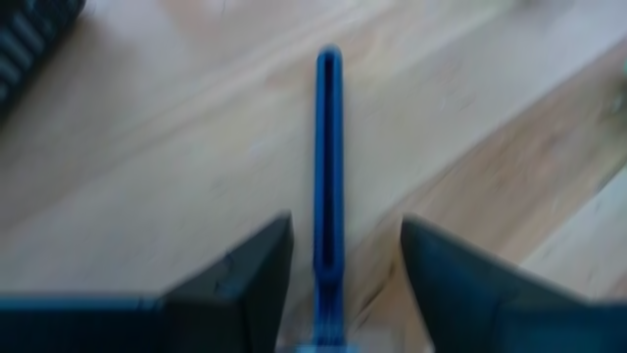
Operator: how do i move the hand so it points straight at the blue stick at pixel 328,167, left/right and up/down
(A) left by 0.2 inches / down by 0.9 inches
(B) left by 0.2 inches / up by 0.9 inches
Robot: (B)
